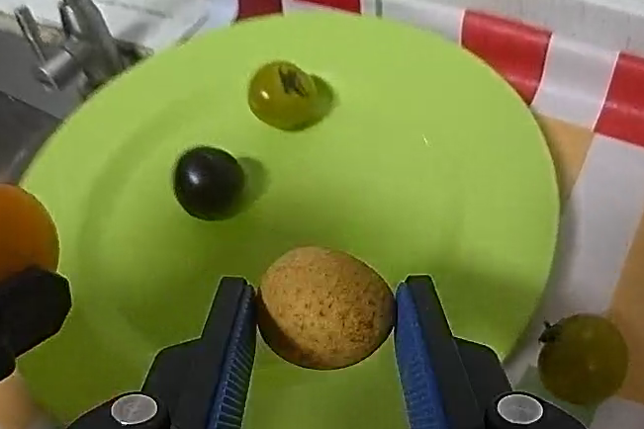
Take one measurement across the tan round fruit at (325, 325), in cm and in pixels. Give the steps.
Real size ≈ 2.4 cm
Opposite edges: (325, 248), (325, 371)
Apparent size = 371 - 248 = 123 px
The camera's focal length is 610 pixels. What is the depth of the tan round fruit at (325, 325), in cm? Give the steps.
Distance = focal length · real size / apparent size = 610 · 2.4 / 123 = 11.9 cm
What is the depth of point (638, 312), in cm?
18.4
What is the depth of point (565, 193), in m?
0.226
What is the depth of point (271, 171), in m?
0.254
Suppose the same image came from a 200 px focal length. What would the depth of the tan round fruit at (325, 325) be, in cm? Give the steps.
Distance = focal length · real size / apparent size = 200 · 2.4 / 123 = 3.9 cm
